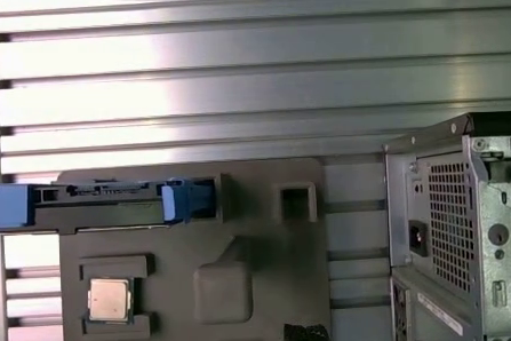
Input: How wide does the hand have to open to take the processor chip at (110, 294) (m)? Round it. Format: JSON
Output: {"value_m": 0.03}
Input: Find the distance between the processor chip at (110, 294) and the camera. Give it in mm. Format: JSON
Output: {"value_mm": 354}
